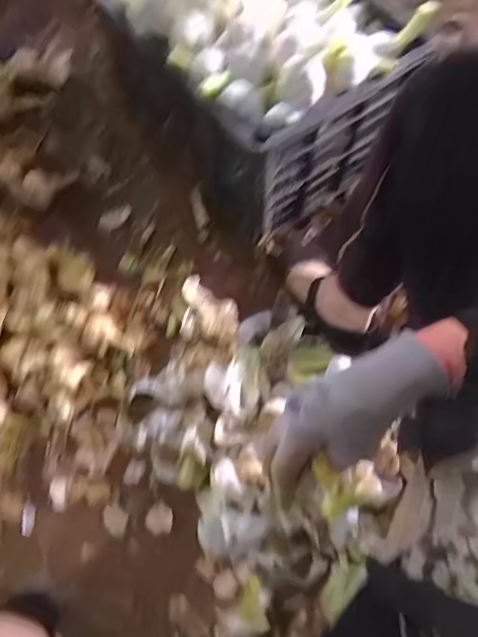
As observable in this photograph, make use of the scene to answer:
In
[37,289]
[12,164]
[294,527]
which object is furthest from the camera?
[12,164]

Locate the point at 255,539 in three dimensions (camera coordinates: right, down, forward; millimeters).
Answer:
(21, 303, 579)

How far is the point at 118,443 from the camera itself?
0.64 m

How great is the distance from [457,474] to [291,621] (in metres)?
0.38

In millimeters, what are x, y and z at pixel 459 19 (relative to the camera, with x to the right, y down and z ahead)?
(373, -496, 861)

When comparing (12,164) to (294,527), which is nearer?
(294,527)

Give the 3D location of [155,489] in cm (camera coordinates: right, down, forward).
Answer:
(-12.3, 25.4, 63.1)

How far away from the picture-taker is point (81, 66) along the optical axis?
0.88 meters

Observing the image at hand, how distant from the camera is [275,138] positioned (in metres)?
0.59

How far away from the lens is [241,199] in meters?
0.84

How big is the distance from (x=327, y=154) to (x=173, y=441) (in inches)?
18.78

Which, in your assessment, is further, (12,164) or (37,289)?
(12,164)

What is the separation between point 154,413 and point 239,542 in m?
0.21

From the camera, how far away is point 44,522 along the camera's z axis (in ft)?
2.00

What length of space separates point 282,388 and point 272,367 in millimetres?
42

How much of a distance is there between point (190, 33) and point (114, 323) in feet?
1.33

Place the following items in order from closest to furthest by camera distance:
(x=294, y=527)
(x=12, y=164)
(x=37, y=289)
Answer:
(x=294, y=527) → (x=37, y=289) → (x=12, y=164)

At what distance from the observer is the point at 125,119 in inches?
31.90

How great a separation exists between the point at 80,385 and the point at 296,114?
18.64 inches

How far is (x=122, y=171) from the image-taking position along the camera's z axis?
0.83m

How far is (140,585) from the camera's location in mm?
592

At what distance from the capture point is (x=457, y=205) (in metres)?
0.43
